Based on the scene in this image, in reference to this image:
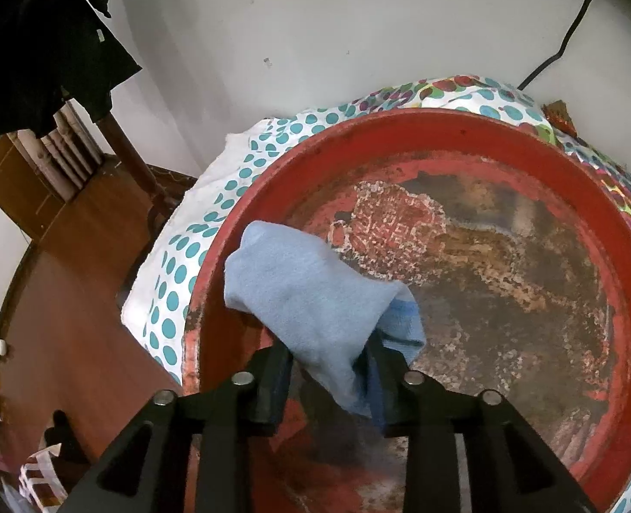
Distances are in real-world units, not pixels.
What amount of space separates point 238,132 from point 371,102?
42.8 centimetres

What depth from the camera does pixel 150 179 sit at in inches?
29.66

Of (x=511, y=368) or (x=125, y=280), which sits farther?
(x=125, y=280)

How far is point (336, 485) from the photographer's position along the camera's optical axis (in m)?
0.095

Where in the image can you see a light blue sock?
[310,295]

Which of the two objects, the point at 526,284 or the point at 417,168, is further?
the point at 417,168

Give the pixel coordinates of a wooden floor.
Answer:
[67,312]

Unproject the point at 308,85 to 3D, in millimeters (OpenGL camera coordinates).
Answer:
(-17, 324, -431)

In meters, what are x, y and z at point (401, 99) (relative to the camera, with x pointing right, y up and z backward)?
(0.109, 0.204, -0.288)

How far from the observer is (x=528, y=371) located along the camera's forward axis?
0.346 ft

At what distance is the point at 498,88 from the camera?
216 millimetres

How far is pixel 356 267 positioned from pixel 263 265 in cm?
6.5

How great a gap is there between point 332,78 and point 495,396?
49.0 cm

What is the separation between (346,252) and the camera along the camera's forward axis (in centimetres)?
16.2

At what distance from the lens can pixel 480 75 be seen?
0.256m

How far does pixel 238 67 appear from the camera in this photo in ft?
1.499

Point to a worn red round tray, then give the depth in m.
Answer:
(414, 127), 0.183 m

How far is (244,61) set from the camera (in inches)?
17.20

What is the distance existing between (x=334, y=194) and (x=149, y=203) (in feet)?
4.541

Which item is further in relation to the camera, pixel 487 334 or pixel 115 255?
pixel 115 255
